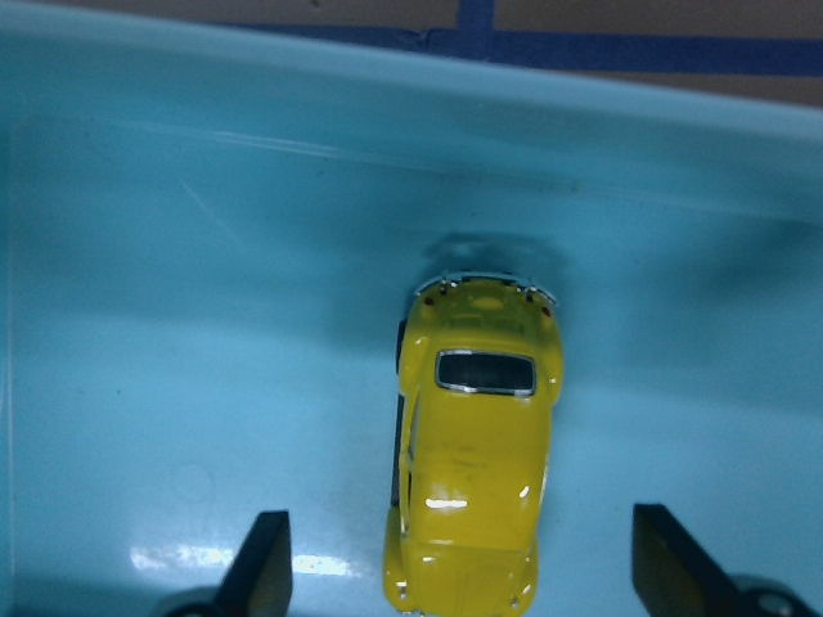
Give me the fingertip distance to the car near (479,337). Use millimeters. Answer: Looks like 52 mm.
